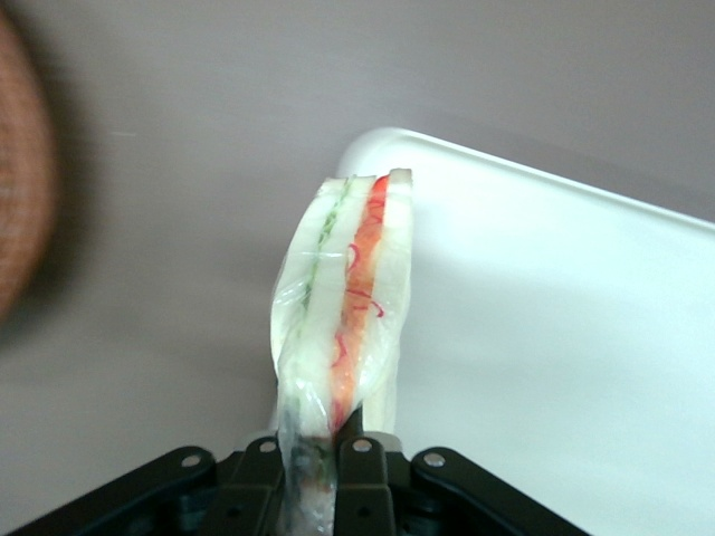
1. Which is closer to the camera if you compare the basket at x=17, y=223 and the tray at x=559, y=336?
a: the tray
b: the basket
b
2. Which is closer to the camera if you compare the point at x=615, y=348 and the sandwich at x=348, y=303?
a: the point at x=615, y=348
b: the sandwich at x=348, y=303
b
3. Which is closer to the camera if you compare the point at x=380, y=252 and the point at x=193, y=328?
a: the point at x=193, y=328
b: the point at x=380, y=252
b
4. How far into the scene is the point at x=451, y=218, counting from the camera?
a: 6 inches
b: 11 inches
b
5. How far is the basket at x=17, y=223 located from the tray at x=559, y=336?
a: 58 inches
b: 14 inches
c: 28 inches
d: 7 inches
b
